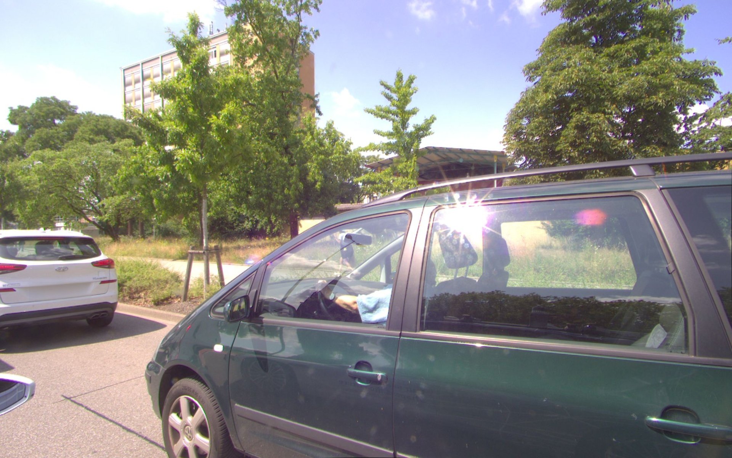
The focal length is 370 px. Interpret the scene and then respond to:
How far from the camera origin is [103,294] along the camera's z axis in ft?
19.5

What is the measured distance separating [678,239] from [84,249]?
778cm

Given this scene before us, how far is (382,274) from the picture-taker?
3.43 meters

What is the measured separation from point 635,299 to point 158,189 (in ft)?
66.3

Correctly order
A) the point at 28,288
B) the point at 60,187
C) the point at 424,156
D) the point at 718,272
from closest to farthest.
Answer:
the point at 718,272 < the point at 28,288 < the point at 424,156 < the point at 60,187

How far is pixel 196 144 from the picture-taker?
7.83 m

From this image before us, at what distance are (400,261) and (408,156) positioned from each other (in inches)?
604

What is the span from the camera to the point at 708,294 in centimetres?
225

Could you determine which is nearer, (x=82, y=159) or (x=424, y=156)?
(x=424, y=156)

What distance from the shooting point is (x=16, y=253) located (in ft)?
17.1

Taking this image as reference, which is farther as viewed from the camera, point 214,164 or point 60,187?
point 60,187

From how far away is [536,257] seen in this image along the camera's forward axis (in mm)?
1391

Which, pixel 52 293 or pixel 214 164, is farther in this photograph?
pixel 214 164

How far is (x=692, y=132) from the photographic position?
18.0 m

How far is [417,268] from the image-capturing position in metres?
2.23

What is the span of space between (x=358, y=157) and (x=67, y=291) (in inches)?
531

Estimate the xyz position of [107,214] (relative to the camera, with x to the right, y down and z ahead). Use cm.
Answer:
(-2145, -173, 3098)

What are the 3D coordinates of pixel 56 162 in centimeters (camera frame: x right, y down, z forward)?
(-2266, -519, 2735)

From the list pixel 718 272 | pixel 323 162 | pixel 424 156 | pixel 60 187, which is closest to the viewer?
pixel 718 272

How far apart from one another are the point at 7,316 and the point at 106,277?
1.26 metres

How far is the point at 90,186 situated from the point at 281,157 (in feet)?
99.3

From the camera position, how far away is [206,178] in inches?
294

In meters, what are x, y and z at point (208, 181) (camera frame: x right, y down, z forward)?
(-3.18, -1.06, 7.56)
